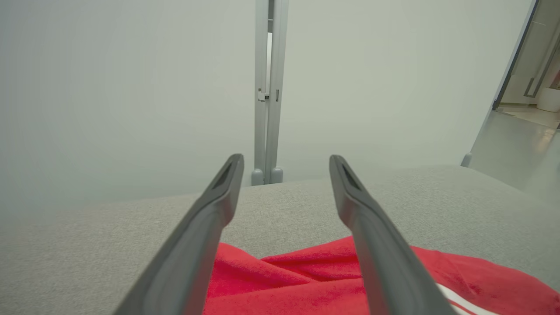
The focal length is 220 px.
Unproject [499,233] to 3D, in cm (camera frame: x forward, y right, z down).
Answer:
(31.4, 34.3, 13.1)

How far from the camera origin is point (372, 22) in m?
0.610

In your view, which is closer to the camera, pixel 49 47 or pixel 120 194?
pixel 49 47

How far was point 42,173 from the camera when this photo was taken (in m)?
0.530

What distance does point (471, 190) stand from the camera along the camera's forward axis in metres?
0.437

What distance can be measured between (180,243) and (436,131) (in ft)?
3.422

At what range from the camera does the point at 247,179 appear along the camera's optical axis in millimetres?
705

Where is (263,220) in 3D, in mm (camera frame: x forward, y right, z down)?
(311, -24, 104)

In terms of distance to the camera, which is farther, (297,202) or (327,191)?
(327,191)

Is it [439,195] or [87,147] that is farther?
[87,147]

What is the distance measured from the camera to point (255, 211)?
0.330 metres

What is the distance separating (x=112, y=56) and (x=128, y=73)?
0.047 m

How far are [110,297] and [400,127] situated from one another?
35.29 inches

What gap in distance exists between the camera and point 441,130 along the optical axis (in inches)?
34.01

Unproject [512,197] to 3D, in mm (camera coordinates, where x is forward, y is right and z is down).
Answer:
(417, 481, 100)

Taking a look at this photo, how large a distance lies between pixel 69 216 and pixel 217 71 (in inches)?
16.59

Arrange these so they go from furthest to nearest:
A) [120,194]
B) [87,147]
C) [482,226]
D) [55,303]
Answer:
1. [120,194]
2. [87,147]
3. [482,226]
4. [55,303]

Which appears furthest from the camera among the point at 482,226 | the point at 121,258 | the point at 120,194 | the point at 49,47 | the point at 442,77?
the point at 442,77

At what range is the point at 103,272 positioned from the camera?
0.729 ft

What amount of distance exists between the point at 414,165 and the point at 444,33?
19.72 inches

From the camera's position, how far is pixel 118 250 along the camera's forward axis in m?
0.248

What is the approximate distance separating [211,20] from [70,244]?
0.507m

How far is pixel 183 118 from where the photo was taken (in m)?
0.577
